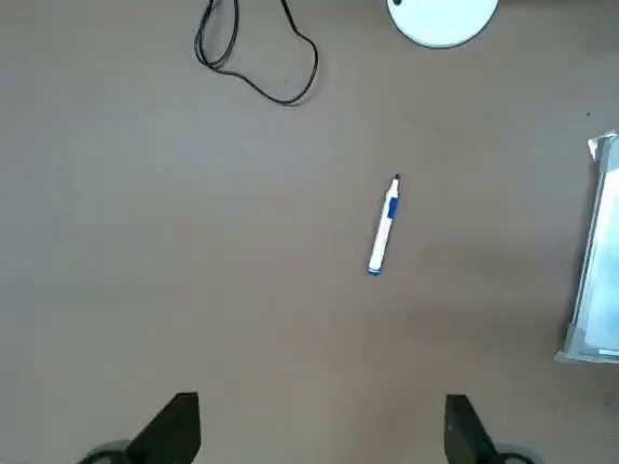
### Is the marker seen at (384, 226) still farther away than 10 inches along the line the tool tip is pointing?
yes

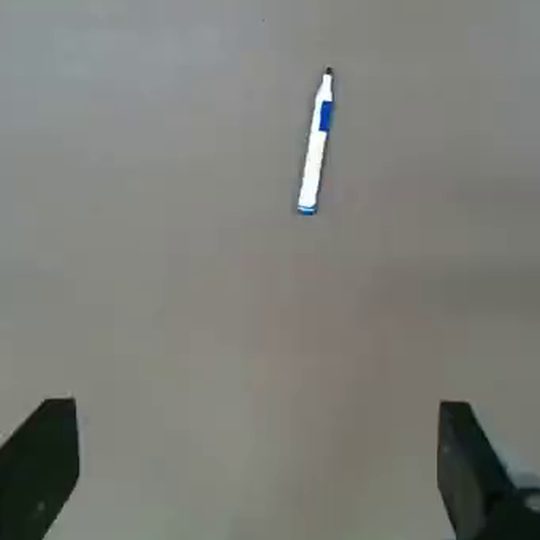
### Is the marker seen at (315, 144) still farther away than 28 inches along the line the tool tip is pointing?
no

